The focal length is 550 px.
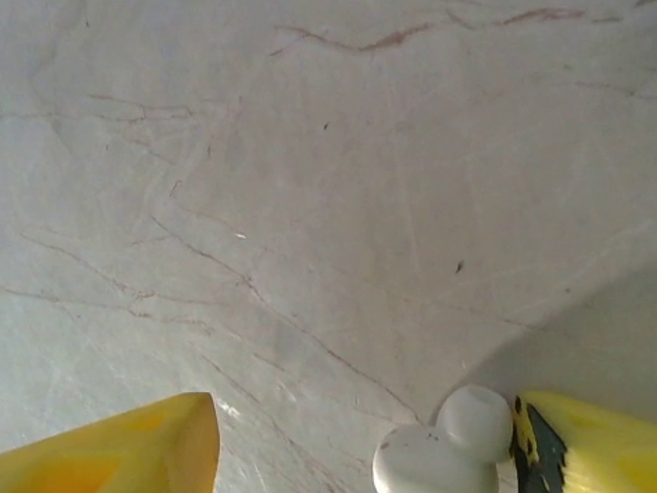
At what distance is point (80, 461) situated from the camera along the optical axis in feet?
0.24

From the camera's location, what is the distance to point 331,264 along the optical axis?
0.344ft

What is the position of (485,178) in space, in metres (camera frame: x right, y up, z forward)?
(0.025, 0.011, 0.086)

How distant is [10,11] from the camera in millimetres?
134

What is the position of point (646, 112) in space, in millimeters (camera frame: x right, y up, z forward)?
(44, 19, 73)

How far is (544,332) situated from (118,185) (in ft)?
0.32

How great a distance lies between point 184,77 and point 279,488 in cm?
9.1

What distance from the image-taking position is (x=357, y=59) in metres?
0.09

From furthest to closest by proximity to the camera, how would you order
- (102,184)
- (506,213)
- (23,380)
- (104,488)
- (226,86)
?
(23,380)
(102,184)
(226,86)
(506,213)
(104,488)

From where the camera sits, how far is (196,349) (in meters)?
0.13

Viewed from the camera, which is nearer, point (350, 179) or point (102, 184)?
point (350, 179)

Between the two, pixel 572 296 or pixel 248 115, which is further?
pixel 248 115

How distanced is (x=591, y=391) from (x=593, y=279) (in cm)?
1.8

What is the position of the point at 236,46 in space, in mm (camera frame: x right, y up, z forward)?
(-18, 38, 104)

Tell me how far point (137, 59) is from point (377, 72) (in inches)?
2.21

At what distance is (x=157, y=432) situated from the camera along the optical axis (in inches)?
3.09

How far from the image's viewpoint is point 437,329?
0.318ft

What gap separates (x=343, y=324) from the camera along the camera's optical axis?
0.350ft

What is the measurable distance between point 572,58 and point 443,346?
2.03 inches

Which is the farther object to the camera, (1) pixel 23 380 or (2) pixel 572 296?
(1) pixel 23 380

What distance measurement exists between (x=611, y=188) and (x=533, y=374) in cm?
3.3

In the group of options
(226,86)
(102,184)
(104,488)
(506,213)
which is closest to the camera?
(104,488)

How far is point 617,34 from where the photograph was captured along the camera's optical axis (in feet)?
0.24
